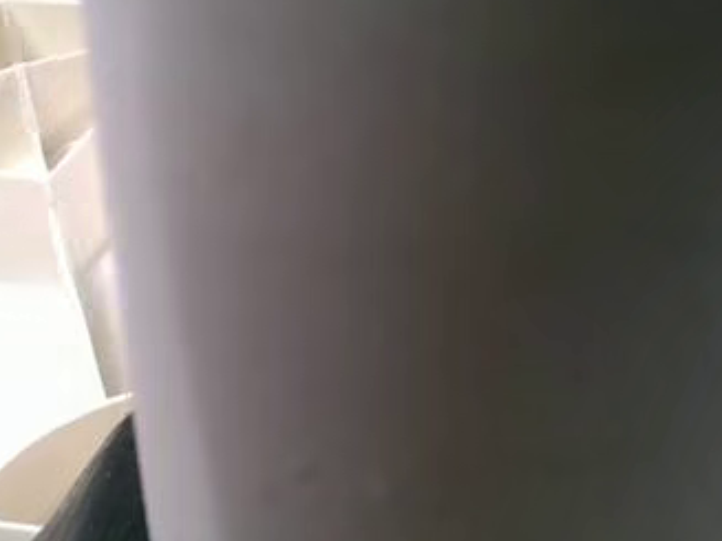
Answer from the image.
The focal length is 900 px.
From this vantage point, how far off is the spot at 696,20?
About 0.044 m.
Estimate the camera's range to the spot at 469,316.
About 0.050 m.
At what distance from the camera does the spot at 274,208 appear?
About 0.050 m.
What's the spatial distance between the spot at 334,237 and the spot at 246,184?
About 0.006 m.
